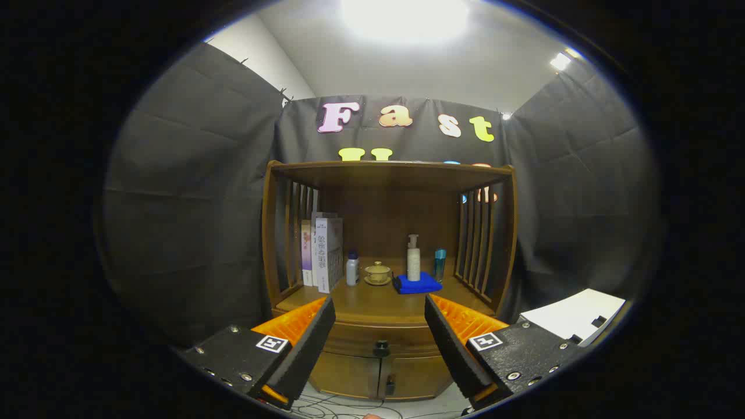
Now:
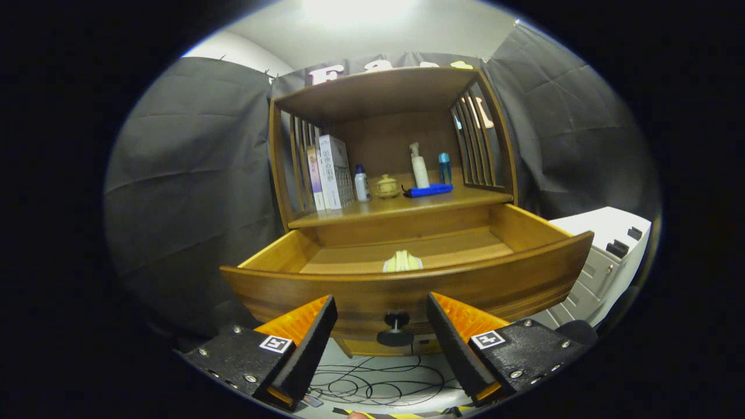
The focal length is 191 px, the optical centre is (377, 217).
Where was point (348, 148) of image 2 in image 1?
[344, 224]
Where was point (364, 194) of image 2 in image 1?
[353, 280]
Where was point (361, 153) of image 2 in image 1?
[357, 227]
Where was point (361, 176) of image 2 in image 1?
[353, 262]
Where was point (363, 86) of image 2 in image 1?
[373, 171]
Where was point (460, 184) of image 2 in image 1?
[450, 274]
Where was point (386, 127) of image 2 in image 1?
[388, 204]
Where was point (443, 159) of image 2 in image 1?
[440, 256]
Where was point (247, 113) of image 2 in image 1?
[250, 140]
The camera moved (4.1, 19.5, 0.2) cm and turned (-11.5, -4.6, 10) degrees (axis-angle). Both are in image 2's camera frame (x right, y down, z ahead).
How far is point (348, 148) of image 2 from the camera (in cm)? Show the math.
Same point in image 1: (344, 224)
Lens distortion: too large to triangulate
Estimated depth ~ 70.0 cm
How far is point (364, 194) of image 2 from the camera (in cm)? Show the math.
Same point in image 1: (353, 280)
Lens distortion: too large to triangulate
Estimated depth ~ 60.1 cm
